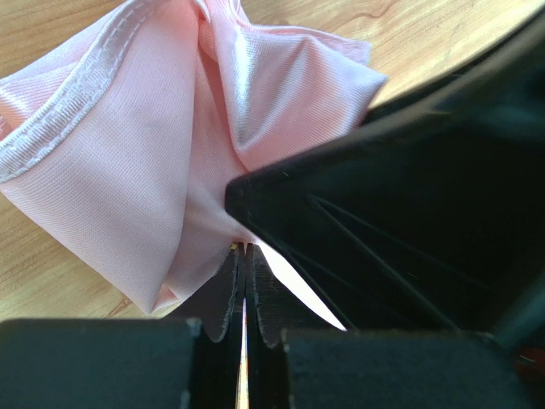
From where the picture was taken, the napkin at 117,154 is about 0.102 m away.
Taking depth into account, the point at 247,157 and the napkin at 117,154 are 0.047 m apart.
Given the point at 7,149 and the point at 113,186, the farther one from the lens is the point at 113,186.
